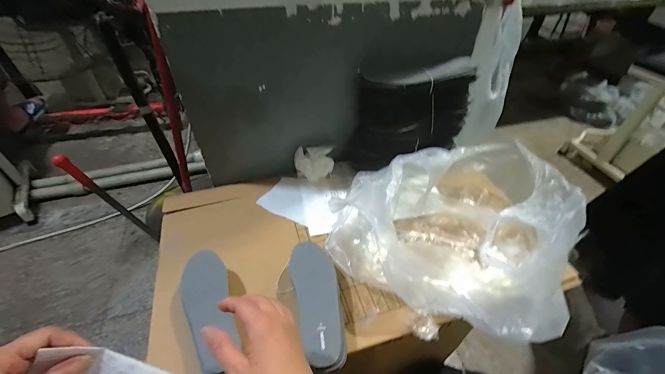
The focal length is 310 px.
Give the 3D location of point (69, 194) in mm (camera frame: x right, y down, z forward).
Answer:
(-1269, 35, 1508)

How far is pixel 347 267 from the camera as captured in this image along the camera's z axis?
573 millimetres

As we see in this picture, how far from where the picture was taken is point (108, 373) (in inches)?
11.17

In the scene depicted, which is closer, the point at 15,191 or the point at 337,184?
the point at 337,184

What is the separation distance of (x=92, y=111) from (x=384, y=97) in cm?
178.4

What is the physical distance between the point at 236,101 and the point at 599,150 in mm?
1829

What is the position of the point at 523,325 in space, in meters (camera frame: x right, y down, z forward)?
(0.265, 0.192, 0.433)

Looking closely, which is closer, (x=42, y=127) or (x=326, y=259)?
(x=326, y=259)

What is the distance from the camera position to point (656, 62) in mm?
1342

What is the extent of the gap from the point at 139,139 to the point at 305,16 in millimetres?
1482

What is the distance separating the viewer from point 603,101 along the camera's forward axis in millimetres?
1850

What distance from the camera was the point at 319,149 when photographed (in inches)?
28.13

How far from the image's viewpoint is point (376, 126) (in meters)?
0.692

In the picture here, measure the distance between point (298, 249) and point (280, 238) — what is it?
131 millimetres

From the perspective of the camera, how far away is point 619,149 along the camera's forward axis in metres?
1.523

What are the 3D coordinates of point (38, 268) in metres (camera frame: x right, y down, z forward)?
(-1.194, 0.329, 1.267)

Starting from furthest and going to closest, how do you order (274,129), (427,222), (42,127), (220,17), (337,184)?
1. (42,127)
2. (274,129)
3. (337,184)
4. (427,222)
5. (220,17)

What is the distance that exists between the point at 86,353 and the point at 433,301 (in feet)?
1.408

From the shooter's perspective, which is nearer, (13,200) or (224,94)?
(224,94)

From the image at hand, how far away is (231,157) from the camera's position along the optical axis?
0.818m

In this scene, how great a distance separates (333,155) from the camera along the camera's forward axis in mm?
764

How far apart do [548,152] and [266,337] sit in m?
2.058

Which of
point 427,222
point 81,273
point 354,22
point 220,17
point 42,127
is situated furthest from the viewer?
point 42,127
